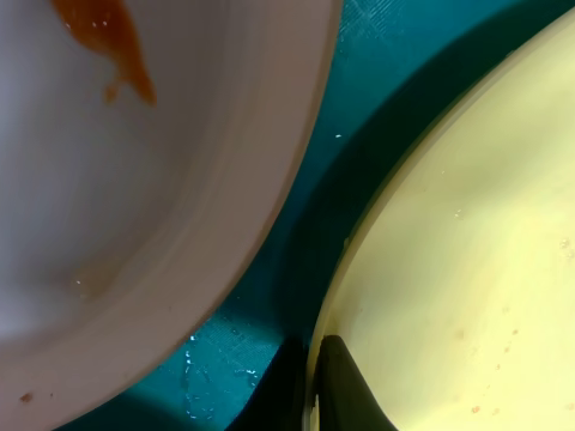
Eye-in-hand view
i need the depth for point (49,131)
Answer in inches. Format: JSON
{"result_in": 2.9}
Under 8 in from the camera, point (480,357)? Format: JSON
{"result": true}
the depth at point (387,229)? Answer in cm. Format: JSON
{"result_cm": 8.8}
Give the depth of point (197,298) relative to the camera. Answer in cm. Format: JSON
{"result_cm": 7.0}
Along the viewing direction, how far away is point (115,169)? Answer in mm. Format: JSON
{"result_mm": 77}
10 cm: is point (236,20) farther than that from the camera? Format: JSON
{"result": false}
